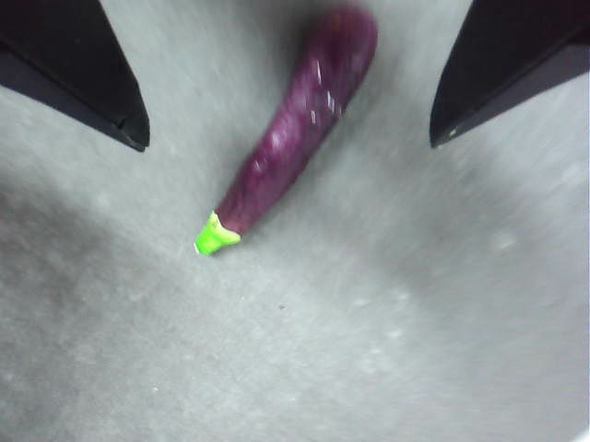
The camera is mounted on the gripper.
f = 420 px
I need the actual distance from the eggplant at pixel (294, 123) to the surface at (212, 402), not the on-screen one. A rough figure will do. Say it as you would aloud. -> Twenty-two centimetres.
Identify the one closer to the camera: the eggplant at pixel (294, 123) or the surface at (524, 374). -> The eggplant at pixel (294, 123).
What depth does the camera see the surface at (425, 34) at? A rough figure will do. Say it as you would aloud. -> Twenty-seven centimetres.
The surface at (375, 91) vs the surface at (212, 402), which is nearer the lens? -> The surface at (375, 91).
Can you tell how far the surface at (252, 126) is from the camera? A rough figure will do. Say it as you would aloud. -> Twenty-seven centimetres.
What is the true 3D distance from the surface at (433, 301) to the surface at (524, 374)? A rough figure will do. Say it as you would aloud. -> Eleven centimetres.
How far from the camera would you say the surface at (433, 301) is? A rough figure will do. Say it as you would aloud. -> Thirty-two centimetres.
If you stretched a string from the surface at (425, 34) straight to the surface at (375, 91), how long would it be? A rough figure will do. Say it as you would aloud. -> Five centimetres.
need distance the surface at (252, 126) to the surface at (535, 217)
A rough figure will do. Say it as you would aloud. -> Twenty-two centimetres.
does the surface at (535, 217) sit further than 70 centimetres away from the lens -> No.
